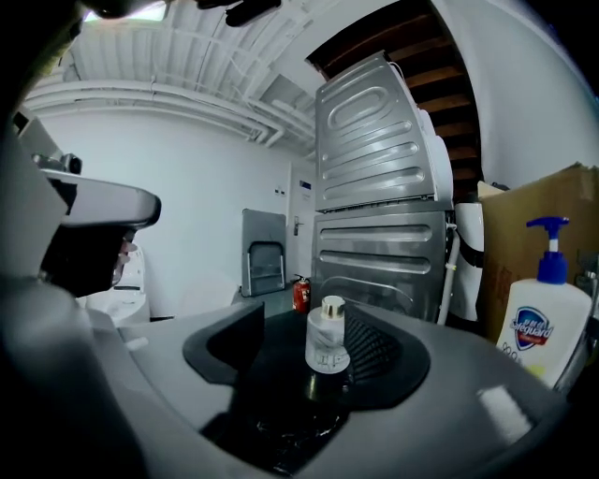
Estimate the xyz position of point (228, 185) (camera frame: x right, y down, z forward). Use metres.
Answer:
(-0.915, -0.643, 1.618)

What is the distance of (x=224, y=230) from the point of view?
1585mm

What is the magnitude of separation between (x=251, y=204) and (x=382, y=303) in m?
1.82

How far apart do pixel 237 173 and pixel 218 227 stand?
29.73 inches

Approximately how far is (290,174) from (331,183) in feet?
6.18

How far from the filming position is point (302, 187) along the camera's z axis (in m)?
2.42

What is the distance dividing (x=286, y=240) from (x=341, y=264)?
5.657 feet

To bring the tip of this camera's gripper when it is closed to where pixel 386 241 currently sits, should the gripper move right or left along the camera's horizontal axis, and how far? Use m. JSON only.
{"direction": "right", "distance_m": 0.272}

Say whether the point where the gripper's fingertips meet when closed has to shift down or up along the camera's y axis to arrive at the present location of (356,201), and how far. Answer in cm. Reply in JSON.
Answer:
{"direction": "up", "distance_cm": 17.9}

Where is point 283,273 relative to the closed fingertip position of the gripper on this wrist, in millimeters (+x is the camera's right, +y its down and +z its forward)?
(-244, 466, 1810)

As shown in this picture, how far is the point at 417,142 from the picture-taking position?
1.034ft

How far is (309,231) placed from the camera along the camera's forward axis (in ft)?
8.25

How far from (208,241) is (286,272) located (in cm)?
123.5

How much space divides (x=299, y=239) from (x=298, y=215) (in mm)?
394

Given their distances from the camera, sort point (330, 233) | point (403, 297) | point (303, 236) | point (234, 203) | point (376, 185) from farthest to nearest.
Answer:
point (303, 236)
point (234, 203)
point (330, 233)
point (376, 185)
point (403, 297)

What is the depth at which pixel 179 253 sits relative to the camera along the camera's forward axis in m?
1.25

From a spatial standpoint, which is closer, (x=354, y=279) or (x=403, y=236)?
(x=403, y=236)

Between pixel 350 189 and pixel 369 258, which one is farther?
pixel 350 189

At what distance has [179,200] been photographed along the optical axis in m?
1.25

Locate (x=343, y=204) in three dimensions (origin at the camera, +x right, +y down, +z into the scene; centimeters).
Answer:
(16.1, -12.4, 52.6)

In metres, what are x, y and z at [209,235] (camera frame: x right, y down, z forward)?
(-1.067, -0.013, 1.470)

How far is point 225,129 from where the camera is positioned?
5.007ft

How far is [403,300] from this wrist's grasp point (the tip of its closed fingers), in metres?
0.42

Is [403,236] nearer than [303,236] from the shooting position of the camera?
Yes

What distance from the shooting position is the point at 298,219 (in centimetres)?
234.8

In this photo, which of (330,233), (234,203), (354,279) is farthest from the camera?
(234,203)

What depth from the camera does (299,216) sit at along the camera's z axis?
93.08 inches
